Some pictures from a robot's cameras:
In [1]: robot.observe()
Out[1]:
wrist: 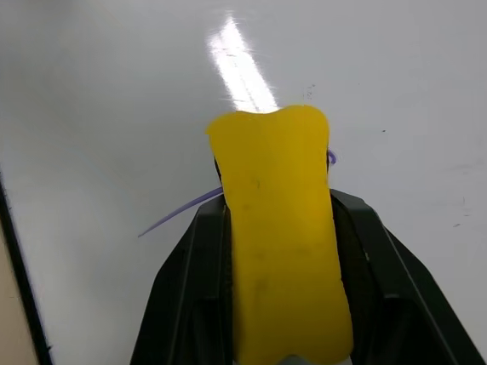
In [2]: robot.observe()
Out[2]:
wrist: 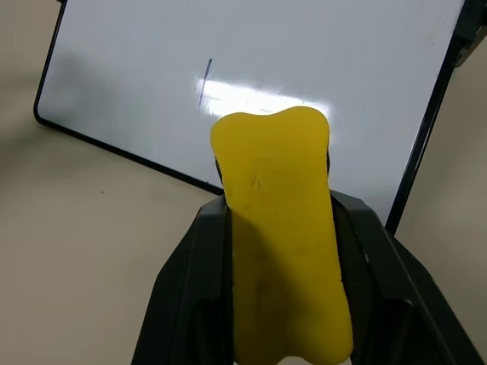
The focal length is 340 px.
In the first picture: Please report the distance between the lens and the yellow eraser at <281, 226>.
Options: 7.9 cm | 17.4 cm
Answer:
7.9 cm
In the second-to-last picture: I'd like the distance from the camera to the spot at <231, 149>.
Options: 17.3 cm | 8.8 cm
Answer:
8.8 cm
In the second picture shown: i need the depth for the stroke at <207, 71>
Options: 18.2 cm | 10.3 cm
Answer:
18.2 cm
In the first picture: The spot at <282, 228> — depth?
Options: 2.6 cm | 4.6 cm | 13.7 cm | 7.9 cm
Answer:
7.9 cm
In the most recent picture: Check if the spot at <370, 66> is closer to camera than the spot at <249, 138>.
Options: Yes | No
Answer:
No
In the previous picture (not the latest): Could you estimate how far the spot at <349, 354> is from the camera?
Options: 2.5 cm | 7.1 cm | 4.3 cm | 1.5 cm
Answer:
7.1 cm
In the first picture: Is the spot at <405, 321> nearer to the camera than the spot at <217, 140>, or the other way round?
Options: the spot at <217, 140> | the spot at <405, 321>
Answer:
the spot at <405, 321>
